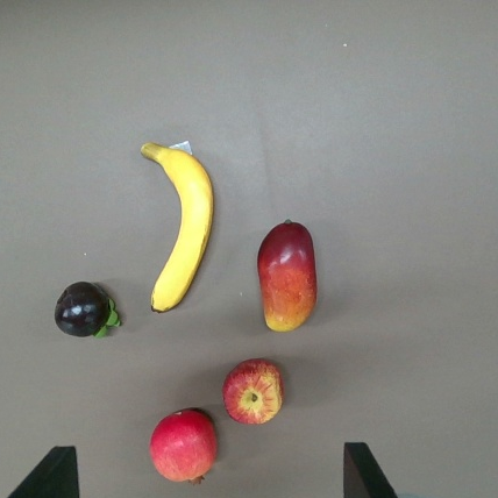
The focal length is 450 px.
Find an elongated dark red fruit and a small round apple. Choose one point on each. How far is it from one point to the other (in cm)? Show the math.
Elongated dark red fruit: pixel (286, 261), depth ≈ 47.1 cm
Small round apple: pixel (253, 386), depth ≈ 49.2 cm
Difference across the image ≈ 14.0 cm
Depth difference = 49.2 - 47.1 = 2.1 cm
Total distance = √(difference across the image² + depth difference²) = √(14.0² + 2.1²) = 14.2 cm
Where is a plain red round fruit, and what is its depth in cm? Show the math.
Position in the image: (183, 439)
Edge pixels: (183, 410), (183, 481)
Size in pixels = 481 - 410 = 71 px
Real size ≈ 7.8 cm
Distance = focal length · real size / size in pixels = 450 · 7.8 / 71 = 49.4 cm
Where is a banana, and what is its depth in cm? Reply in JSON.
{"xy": [183, 169], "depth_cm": 48.9}
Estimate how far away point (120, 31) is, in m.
0.498
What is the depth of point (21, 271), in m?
0.546
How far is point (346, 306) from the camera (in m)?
0.533
